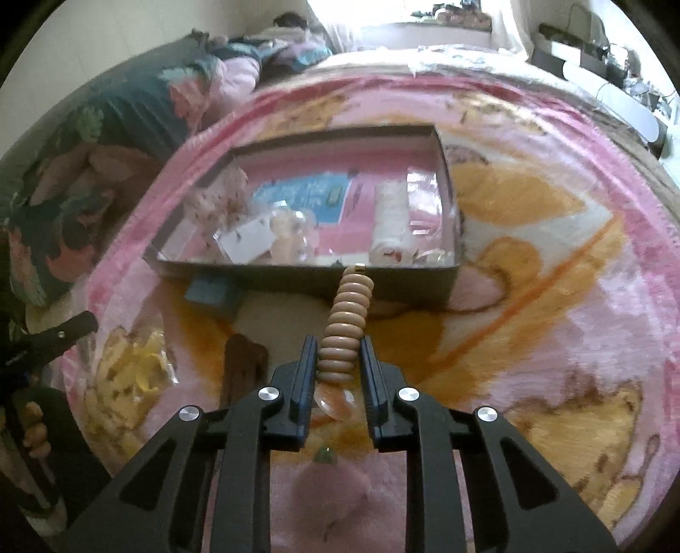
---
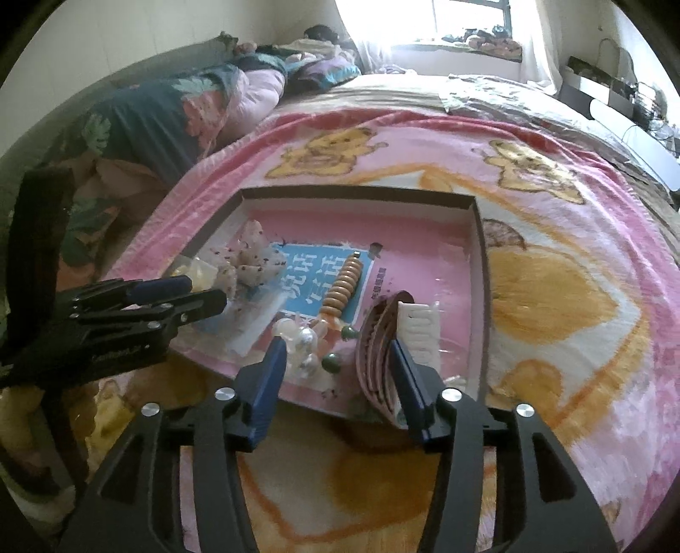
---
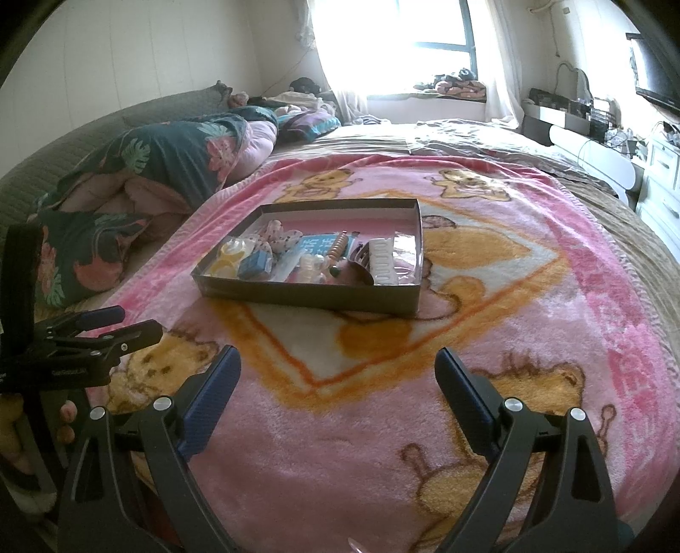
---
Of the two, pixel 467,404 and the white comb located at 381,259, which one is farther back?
The more distant is the white comb located at 381,259.

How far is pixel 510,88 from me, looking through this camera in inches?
Its depth is about 62.6 inches.

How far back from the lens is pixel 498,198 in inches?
Close to 18.0 inches.

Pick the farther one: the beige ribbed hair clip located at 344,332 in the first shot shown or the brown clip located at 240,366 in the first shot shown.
The brown clip is the farther one.

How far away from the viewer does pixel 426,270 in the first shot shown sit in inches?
5.7 inches, roughly.

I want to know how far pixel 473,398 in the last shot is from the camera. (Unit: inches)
That's 3.0 inches.

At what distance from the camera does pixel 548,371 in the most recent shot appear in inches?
6.9 inches or so.

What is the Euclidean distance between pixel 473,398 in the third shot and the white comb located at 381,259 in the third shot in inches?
Around 8.6 inches.

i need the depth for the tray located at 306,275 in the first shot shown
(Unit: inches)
Maybe 6.8 inches.

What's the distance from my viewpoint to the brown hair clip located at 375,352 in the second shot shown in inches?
5.8 inches, roughly.

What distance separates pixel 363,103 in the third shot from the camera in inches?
Approximately 90.1 inches.

